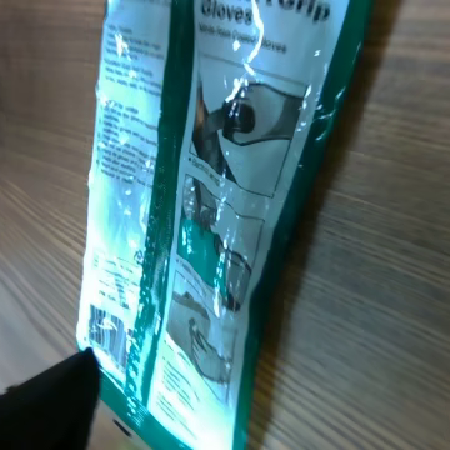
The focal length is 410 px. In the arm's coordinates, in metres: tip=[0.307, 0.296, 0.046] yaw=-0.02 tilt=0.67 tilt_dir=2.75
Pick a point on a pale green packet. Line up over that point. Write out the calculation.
Pale green packet: at (263, 54)
Where the gripper would land: (379, 298)
Gap right in the image ~ -0.037 m
Gap up in the image ~ 0.081 m
Image right, in the arm's axes = (cos(yaw), sin(yaw)) = (cos(-0.02), sin(-0.02)) = (1.000, -0.020)
Image up, in the arm's axes = (-sin(yaw), cos(yaw)) = (0.020, 1.000)
Move = gap right * image right + gap up * image up = -0.037 * (1.000, -0.020) + 0.081 * (0.020, 1.000) = (-0.035, 0.082) m
Goal = tip + move = (0.307, 0.296) + (-0.035, 0.082) = (0.272, 0.378) m
Length of the move = sqrt((-0.035)**2 + 0.082**2) = 0.089 m
Already lined up (within 0.02 m)? 0.089 >= 0.02, so no
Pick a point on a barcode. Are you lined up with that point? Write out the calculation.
Barcode: at (110, 336)
Where the gripper would land: (379, 298)
Gap right in the image ~ -0.154 m
Gap up in the image ~ -0.057 m
Image right, in the arm's axes = (cos(yaw), sin(yaw)) = (cos(-0.02), sin(-0.02)) = (1.000, -0.020)
Image up, in the arm's axes = (-sin(yaw), cos(yaw)) = (0.020, 1.000)
Move = gap right * image right + gap up * image up = -0.154 * (1.000, -0.020) + (-0.057) * (0.020, 1.000) = (-0.155, -0.054) m
Goal = tip + move = (0.307, 0.296) + (-0.155, -0.054) = (0.152, 0.242) m
Length of the move = sqrt((-0.155)**2 + (-0.054)**2) = 0.164 m
Lined up (within 0.02 m)? 0.164 >= 0.02, so no
